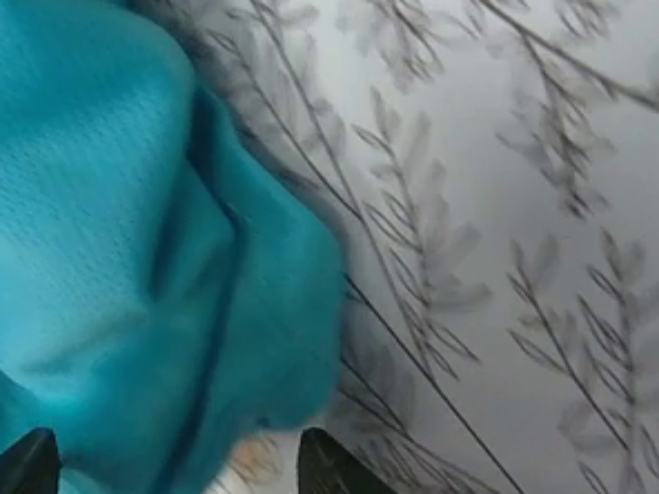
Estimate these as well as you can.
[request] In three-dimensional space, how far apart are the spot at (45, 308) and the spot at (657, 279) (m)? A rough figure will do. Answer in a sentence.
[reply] The spot at (45, 308) and the spot at (657, 279) are 0.08 m apart.
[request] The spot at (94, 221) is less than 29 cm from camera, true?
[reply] yes
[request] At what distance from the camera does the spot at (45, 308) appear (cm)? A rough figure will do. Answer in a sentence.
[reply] In camera coordinates, the spot at (45, 308) has a depth of 12 cm.
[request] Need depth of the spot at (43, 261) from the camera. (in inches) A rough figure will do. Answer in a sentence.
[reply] From the lens, the spot at (43, 261) is about 5 in away.
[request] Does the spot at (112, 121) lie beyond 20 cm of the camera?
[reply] no
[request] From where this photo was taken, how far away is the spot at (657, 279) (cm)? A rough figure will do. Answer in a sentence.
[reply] The spot at (657, 279) lies at roughly 11 cm from the camera.
